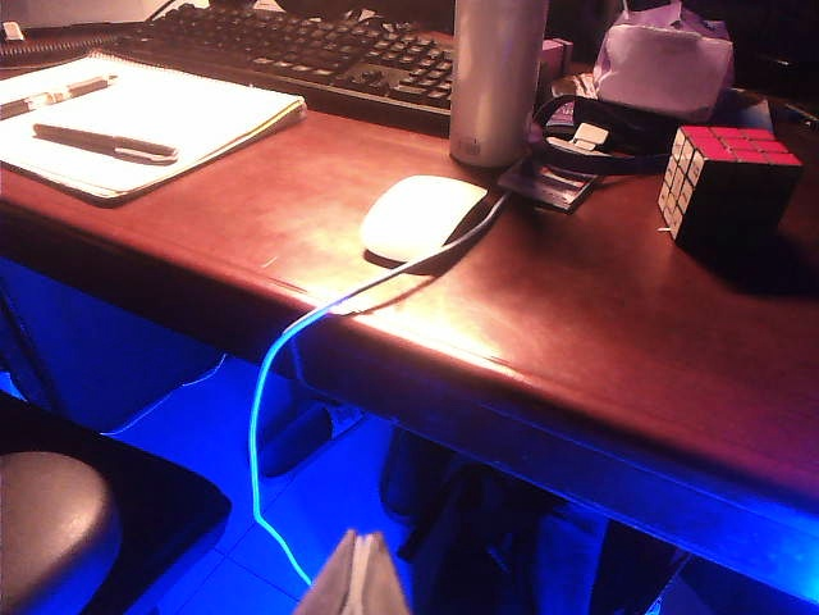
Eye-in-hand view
<question>Still short of the white computer mouse after the jaws advance 0.2 metres straight ahead? Yes or no?</question>
<answer>Yes.</answer>
<question>Is the gripper's aim off the white computer mouse by no more than 0.02 metres? Yes or no?</question>
<answer>No.</answer>
